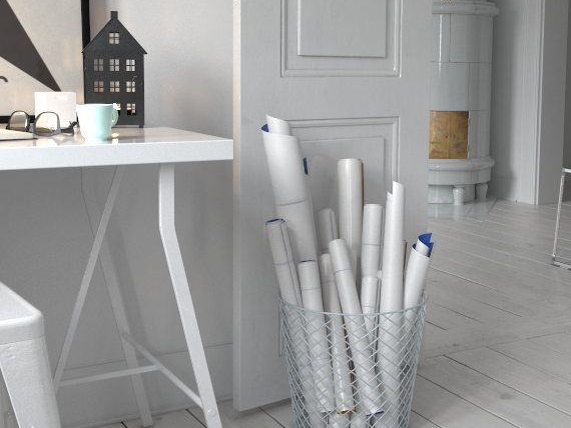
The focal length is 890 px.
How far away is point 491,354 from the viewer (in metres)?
2.84

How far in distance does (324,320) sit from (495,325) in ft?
3.90

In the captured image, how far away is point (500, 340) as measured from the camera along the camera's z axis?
298 cm

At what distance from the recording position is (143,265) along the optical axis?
2.33 metres

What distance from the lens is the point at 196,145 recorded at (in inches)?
63.8

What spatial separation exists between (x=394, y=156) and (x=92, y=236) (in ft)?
2.85

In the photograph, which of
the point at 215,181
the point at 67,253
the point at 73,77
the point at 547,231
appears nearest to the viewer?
the point at 73,77

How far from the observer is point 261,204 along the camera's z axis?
229 centimetres

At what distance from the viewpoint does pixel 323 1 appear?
2.31 m

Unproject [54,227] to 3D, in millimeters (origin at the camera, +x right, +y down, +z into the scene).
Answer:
(-558, 31, 2212)

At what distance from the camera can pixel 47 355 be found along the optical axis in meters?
1.42

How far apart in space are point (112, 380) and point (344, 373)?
61 centimetres

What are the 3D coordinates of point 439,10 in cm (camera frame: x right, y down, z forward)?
(98, -130, 556)

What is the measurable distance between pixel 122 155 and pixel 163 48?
77 cm

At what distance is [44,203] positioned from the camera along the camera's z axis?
2193 millimetres

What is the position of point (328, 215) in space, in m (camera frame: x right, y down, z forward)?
(0.11, 0.00, 2.33)

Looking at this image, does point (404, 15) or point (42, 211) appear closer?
point (42, 211)

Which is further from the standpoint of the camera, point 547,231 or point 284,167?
point 547,231

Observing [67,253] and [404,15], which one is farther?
[404,15]

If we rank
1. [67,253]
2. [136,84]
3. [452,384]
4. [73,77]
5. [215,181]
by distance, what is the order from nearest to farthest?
1. [136,84]
2. [73,77]
3. [67,253]
4. [215,181]
5. [452,384]

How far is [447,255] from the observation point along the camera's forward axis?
431 cm

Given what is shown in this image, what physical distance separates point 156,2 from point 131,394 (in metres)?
1.01

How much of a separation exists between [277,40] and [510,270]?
2146mm
